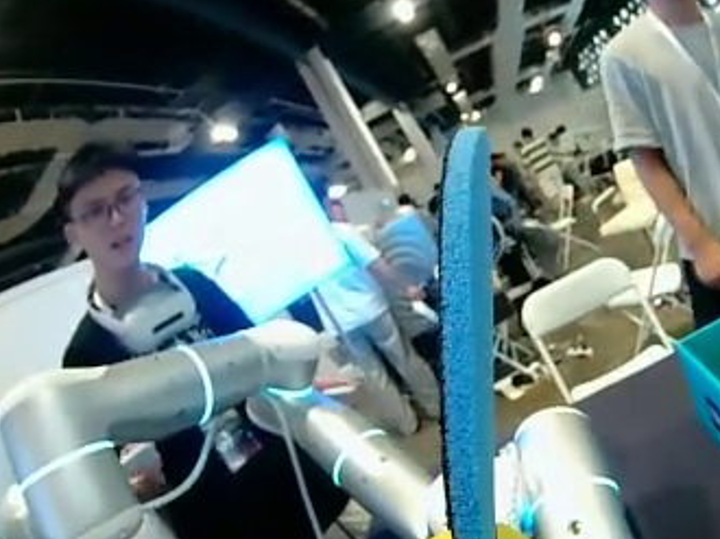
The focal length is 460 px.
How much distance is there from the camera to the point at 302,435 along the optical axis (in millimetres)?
631

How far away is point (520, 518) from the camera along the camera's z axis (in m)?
0.393

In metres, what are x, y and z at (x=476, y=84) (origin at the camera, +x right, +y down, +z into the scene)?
(1.631, -2.956, 6.643)

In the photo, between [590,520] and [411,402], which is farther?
[411,402]

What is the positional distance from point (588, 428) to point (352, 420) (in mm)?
318

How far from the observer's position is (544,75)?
6347 millimetres

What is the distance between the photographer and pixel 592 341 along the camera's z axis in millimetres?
2623

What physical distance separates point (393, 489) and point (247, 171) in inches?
64.32

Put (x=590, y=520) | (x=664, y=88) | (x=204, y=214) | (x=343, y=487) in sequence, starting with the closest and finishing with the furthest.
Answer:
(x=590, y=520) → (x=343, y=487) → (x=664, y=88) → (x=204, y=214)

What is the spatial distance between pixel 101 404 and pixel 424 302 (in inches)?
101.21

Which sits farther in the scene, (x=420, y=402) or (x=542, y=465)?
(x=420, y=402)

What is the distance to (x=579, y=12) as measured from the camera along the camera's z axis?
596.6 centimetres

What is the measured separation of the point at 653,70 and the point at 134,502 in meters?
1.155

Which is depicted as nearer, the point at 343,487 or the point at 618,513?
the point at 618,513

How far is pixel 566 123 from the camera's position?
633.9cm

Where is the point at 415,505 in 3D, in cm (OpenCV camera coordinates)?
(5.4, 26.6, 47.1)

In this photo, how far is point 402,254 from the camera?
3111 mm

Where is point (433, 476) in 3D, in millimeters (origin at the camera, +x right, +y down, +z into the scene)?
(82, 249, 510)

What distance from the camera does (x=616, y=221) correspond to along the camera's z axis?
2.604 meters

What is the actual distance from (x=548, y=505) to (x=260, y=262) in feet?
5.498

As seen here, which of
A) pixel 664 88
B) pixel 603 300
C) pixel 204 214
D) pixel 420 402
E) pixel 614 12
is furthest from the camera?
pixel 614 12

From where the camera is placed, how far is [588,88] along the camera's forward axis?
620.0 centimetres

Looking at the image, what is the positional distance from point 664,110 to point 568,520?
88.9 centimetres
